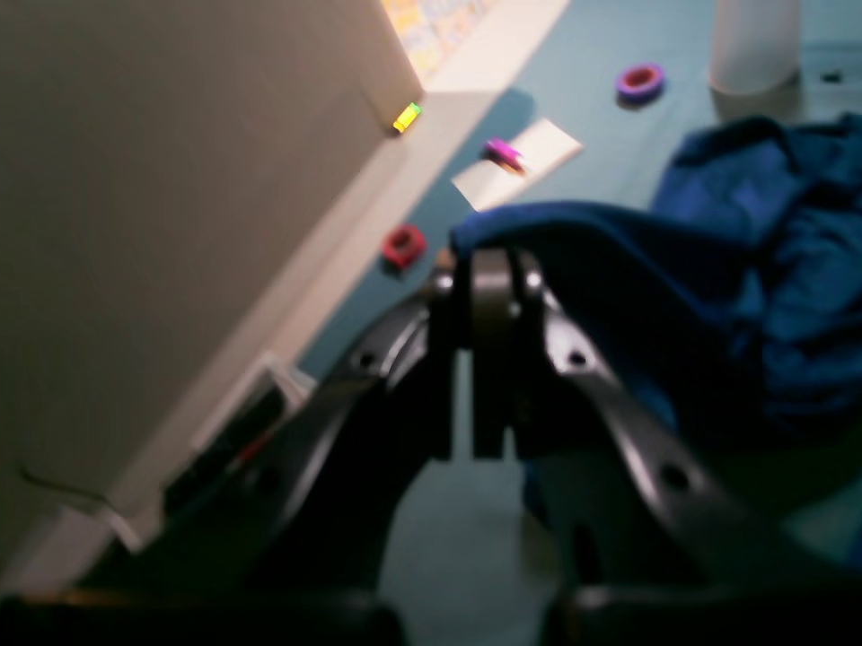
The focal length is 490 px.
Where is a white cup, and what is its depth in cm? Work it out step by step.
Location: (756, 48)
Opposite edges: (712, 47), (800, 47)
Size in pixels = 800 - 712 = 88 px
Actual size ≈ 8.0 cm
Depth = focal length × actual size / size in pixels = 490 × 8.0 / 88 = 44.5 cm
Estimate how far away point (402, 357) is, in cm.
8.6
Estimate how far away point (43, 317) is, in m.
0.442
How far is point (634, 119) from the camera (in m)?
0.534
